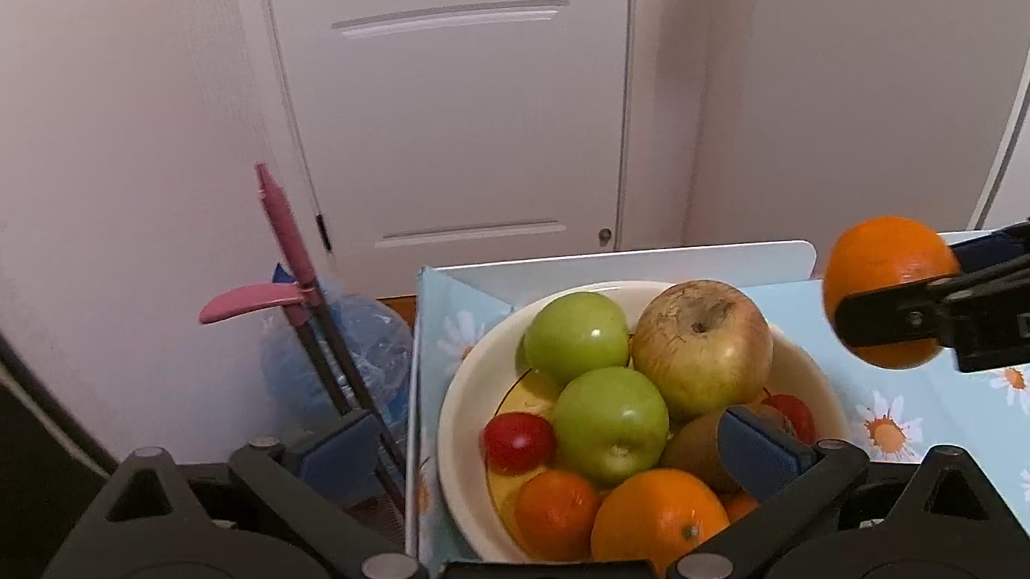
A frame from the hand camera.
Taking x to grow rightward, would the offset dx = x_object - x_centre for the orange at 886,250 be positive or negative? Positive.
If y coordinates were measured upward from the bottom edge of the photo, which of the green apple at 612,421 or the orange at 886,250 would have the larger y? The orange.
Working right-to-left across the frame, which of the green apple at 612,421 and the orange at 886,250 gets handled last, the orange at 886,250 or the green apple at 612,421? The green apple.
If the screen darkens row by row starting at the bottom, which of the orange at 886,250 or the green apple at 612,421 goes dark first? The green apple.
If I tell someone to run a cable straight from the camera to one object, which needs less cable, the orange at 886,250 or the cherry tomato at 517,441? The orange.
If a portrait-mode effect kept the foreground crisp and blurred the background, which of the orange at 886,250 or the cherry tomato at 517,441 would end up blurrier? The cherry tomato.
